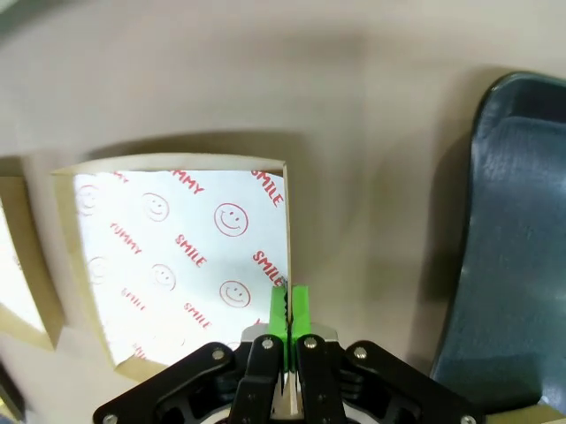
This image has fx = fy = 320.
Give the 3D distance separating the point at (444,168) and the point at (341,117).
About 5.6 cm
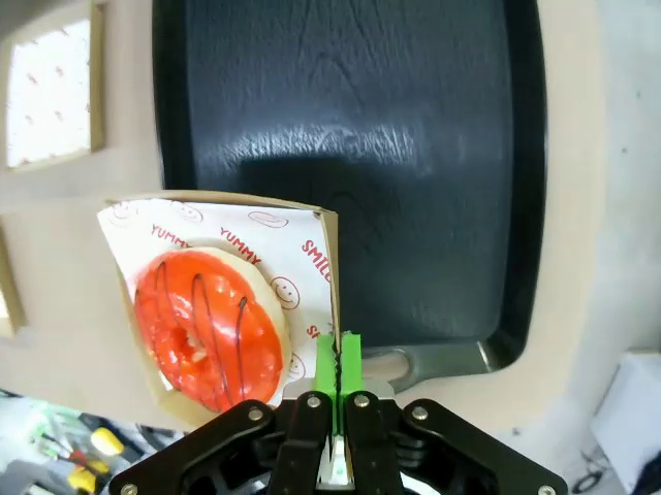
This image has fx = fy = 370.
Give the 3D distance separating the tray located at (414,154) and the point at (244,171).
About 13.0 cm
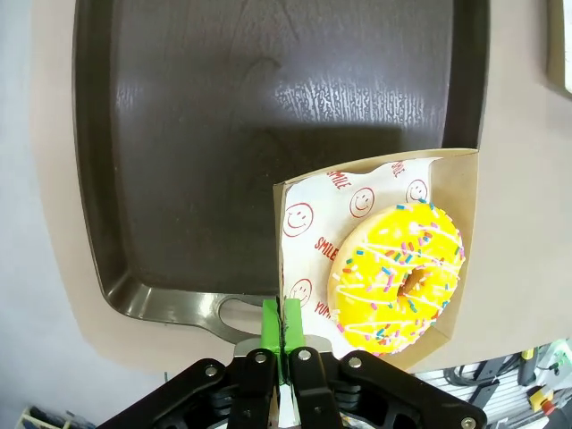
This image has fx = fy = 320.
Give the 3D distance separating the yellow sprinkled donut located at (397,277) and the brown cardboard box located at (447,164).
About 7.5 cm
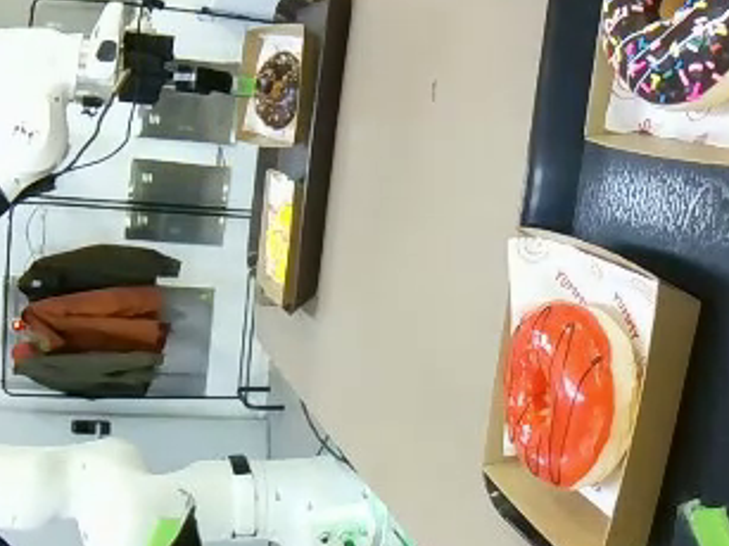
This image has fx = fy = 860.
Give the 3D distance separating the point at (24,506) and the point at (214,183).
About 345.8 cm
